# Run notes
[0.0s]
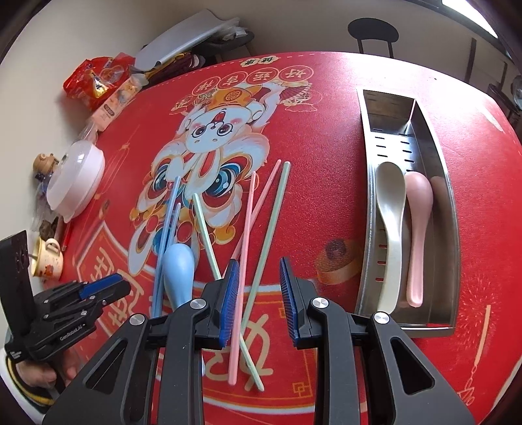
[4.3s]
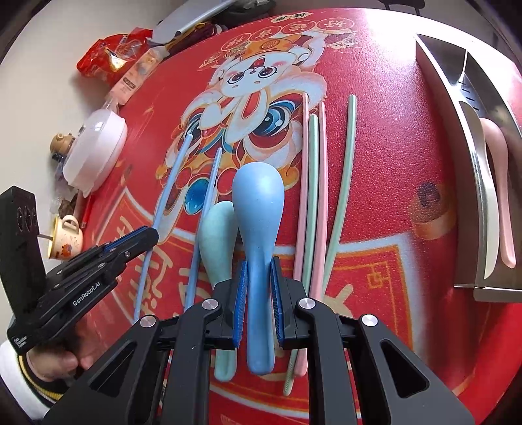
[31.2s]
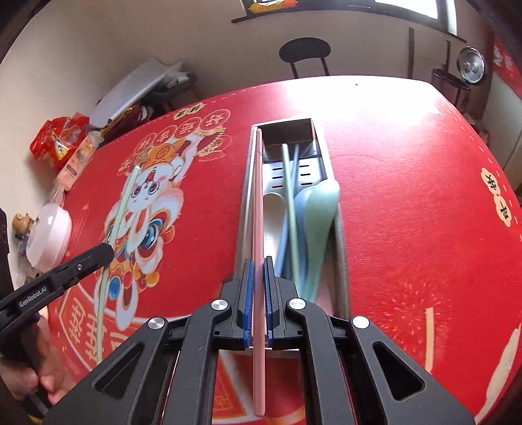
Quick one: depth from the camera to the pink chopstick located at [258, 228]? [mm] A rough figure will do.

137

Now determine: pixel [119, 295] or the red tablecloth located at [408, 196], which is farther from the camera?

pixel [119, 295]

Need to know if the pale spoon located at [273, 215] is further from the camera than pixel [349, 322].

Yep

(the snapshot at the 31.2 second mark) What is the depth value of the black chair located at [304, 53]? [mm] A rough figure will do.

662

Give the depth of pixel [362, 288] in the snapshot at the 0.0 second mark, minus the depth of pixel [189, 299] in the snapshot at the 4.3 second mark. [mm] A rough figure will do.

-39

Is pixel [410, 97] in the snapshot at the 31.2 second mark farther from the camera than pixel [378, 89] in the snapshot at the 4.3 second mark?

Yep

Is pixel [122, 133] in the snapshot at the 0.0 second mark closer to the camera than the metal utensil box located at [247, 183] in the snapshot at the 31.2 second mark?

Nope

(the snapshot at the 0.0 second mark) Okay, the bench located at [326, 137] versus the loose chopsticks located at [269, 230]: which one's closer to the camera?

loose chopsticks

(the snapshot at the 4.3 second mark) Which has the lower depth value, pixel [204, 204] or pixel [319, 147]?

pixel [319, 147]

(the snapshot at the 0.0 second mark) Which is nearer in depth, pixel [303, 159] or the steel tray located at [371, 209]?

steel tray located at [371, 209]

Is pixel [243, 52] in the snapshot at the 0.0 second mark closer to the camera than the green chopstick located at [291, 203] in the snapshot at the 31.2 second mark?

Nope

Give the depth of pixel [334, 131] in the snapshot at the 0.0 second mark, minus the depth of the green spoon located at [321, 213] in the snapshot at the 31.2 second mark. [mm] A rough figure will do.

67

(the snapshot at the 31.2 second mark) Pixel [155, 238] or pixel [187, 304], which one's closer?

pixel [187, 304]

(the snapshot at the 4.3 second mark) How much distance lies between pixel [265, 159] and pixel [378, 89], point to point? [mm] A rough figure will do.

144

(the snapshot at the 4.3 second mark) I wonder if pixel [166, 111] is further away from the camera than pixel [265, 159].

Yep

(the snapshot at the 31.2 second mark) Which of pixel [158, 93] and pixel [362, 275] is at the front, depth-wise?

pixel [362, 275]

